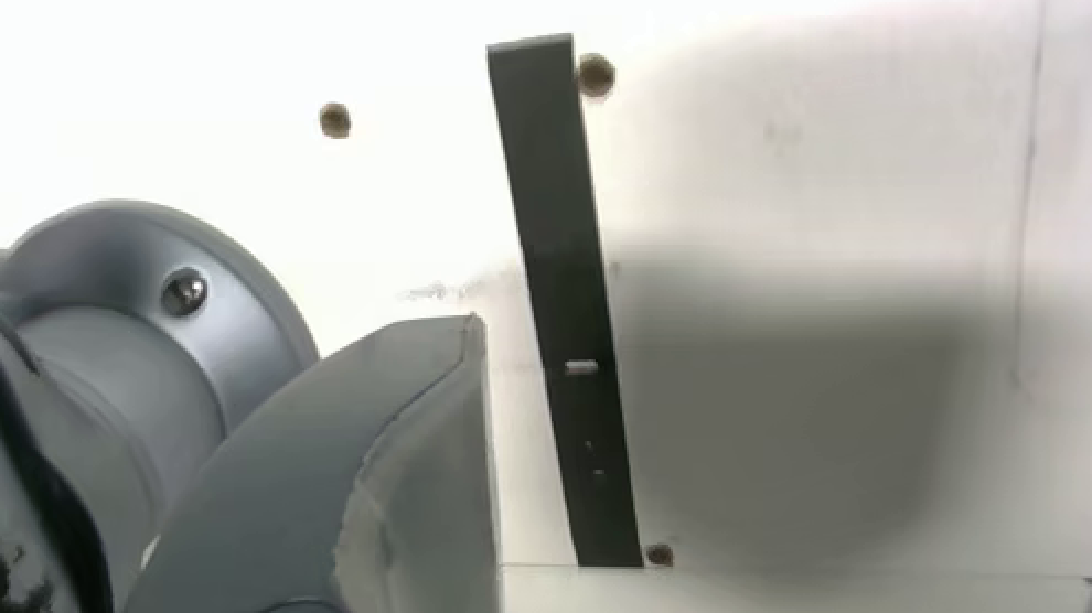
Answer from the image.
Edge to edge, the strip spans 1.9 cm.
